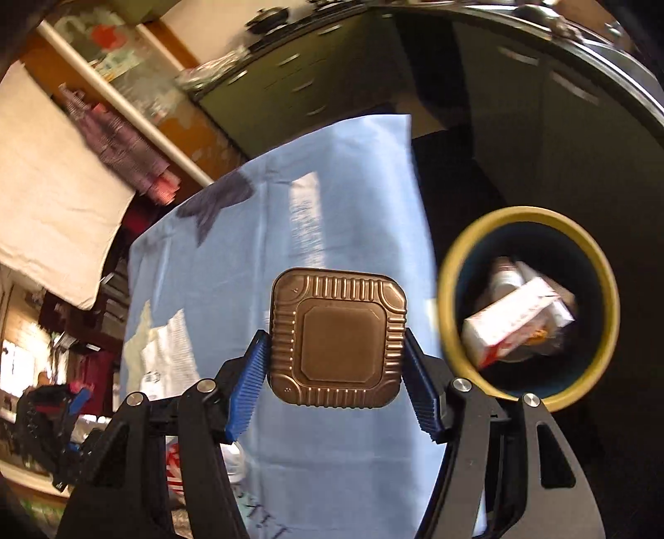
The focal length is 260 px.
the surface at x=362, y=63 distance to camera:
120.5 cm
the surface at x=322, y=100 depth:
143.5 cm
deeper of the surface at x=428, y=383 and the surface at x=311, y=198:
the surface at x=311, y=198
the surface at x=454, y=256 camera distance:
25.8 cm
direct distance the surface at x=322, y=100–the surface at x=454, y=256:
165.6 cm
